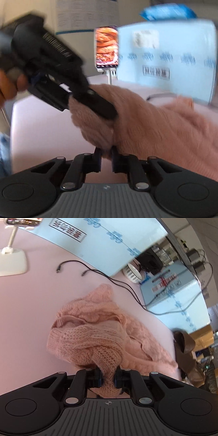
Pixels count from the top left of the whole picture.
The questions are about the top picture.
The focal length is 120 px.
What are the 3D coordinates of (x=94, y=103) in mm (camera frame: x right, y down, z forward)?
(-16, -5, 131)

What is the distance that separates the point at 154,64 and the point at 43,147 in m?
0.46

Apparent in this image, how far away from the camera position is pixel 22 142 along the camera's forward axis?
222 millimetres

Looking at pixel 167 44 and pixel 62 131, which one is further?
pixel 167 44

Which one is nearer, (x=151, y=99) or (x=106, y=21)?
(x=151, y=99)

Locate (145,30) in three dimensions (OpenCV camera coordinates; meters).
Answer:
(0.141, -0.312, 0.410)

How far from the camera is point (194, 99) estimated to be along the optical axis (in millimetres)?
348

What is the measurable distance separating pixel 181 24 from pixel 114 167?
447mm

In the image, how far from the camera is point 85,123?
0.411ft

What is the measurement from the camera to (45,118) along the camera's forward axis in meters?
0.31

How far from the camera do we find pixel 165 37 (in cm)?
36.0

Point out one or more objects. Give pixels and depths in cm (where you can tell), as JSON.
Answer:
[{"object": "lit phone", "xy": [106, 47], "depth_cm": 37.9}, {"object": "sweater", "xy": [164, 127]}]

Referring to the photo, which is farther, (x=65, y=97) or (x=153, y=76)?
(x=153, y=76)

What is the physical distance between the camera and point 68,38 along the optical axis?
4.541 feet

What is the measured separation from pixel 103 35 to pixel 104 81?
0.807ft

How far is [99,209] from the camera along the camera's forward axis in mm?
38

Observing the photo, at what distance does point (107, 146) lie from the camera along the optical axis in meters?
0.12

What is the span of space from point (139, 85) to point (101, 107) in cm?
41.5
